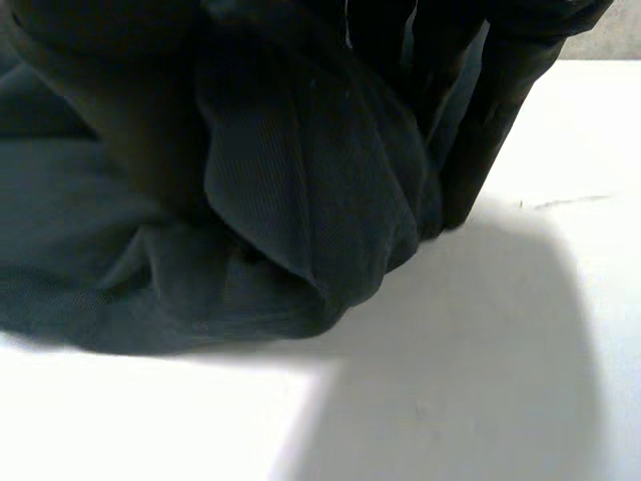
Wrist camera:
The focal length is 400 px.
The distance from the camera to the surface at (x=604, y=49) is 52.7 cm.
